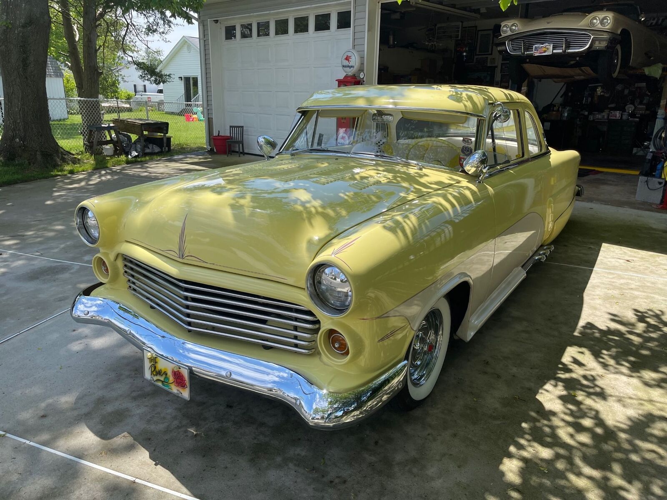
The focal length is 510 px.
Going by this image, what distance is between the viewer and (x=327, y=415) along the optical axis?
2.09 meters

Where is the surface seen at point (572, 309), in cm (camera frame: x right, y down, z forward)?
(202, 50, 430)

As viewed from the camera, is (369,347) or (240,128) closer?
(369,347)

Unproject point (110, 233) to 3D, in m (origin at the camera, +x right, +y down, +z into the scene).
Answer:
(-1.28, -0.09, 2.91)

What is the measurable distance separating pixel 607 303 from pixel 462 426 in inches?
96.3

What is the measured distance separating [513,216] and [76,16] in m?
18.8

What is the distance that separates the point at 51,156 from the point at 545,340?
32.0 feet

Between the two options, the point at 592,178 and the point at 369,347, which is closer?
the point at 369,347

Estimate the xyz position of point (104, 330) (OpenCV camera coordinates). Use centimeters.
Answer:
(-169, 60, 374)

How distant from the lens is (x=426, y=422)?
9.12 feet

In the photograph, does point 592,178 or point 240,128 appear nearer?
point 592,178

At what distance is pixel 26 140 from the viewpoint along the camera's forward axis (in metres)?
9.69

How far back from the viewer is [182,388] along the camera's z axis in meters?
2.41

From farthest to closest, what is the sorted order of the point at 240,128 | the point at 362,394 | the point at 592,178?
the point at 240,128 > the point at 592,178 > the point at 362,394

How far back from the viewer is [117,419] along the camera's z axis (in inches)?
107

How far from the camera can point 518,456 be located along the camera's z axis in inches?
99.9

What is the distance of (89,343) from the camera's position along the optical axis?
3.53m

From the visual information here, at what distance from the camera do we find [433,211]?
8.82 ft

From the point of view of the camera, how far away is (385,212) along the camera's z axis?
2.61 m

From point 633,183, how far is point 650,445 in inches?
339

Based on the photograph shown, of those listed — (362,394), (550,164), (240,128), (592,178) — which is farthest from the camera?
(240,128)

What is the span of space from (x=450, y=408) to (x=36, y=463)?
7.02ft

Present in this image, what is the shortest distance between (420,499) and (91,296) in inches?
83.3
